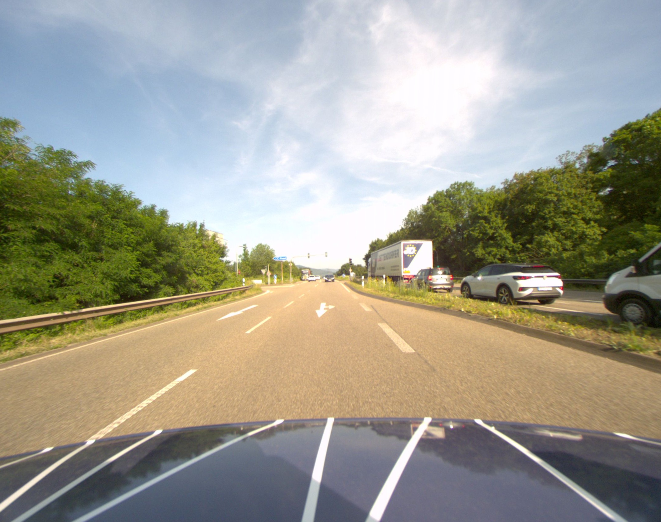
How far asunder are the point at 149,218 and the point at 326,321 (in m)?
13.0

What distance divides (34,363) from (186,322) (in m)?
4.85

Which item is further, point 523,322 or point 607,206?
point 607,206

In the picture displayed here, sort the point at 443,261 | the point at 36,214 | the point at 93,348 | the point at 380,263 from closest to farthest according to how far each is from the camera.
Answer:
the point at 93,348, the point at 36,214, the point at 380,263, the point at 443,261

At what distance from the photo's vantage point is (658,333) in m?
5.77

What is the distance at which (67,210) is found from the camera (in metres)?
11.5

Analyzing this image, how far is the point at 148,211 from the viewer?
51.8 feet

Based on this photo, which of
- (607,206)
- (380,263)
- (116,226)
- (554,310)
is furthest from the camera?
(607,206)

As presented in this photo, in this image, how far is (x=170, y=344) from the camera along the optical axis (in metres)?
7.16

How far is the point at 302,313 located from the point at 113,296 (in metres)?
8.40

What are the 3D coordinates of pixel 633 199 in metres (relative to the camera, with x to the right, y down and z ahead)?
(34.61, -6.99, 32.97)

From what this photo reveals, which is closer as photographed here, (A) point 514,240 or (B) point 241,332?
(B) point 241,332

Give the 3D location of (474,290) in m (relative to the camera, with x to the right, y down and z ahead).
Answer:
(6.48, 1.36, 12.79)

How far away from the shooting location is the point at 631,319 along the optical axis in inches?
242

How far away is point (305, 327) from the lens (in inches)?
347

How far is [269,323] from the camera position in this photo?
9.75 m

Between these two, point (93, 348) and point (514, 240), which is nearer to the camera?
point (93, 348)

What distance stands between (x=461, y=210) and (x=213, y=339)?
1865 inches

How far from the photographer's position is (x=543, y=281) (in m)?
9.95

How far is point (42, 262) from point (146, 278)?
4.14 m

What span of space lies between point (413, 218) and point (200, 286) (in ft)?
148

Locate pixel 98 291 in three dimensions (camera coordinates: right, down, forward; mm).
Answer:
(-9642, 1297, 11914)

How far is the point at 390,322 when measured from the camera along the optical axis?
9.30 meters
